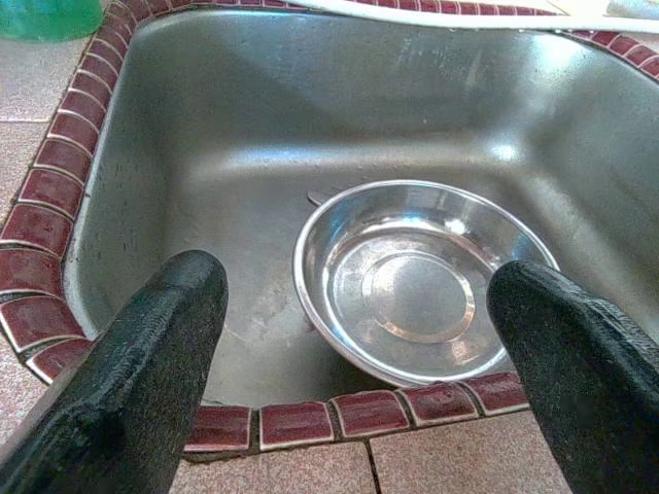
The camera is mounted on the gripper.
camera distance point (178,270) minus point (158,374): 21mm
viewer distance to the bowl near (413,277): 285mm
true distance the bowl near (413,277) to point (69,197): 207mm
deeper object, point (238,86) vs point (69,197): Point (238,86)
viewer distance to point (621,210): 363mm
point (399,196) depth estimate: 309mm
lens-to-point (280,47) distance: 344mm
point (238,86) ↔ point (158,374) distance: 335mm
